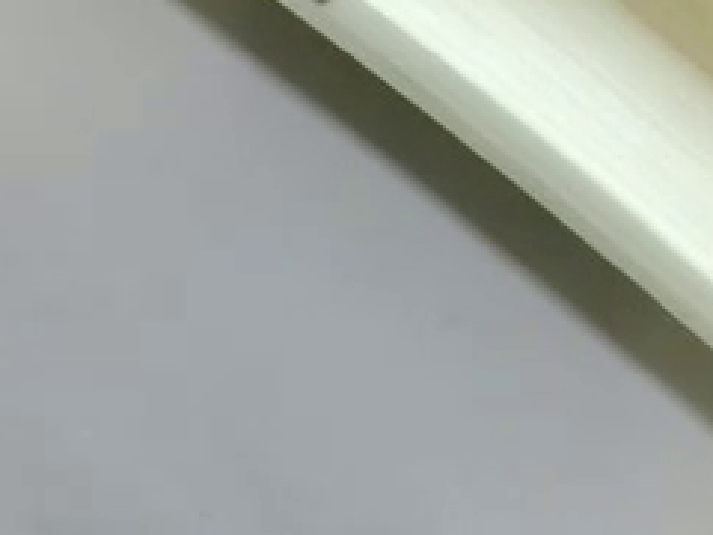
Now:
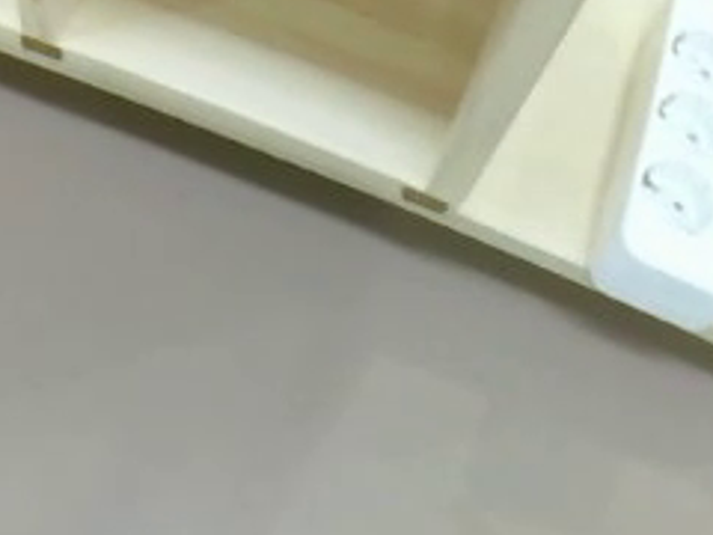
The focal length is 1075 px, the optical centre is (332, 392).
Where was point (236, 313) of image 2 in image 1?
out of view
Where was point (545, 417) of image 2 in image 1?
out of view
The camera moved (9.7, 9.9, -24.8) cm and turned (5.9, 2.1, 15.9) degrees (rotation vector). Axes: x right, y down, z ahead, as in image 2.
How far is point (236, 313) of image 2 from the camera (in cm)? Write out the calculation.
Same point in image 1: out of view, so can't triangulate
Depth by eye ≈ 51.5 cm
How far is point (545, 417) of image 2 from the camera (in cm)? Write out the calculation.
Same point in image 1: out of view, so can't triangulate
Depth by eye ≈ 52.6 cm
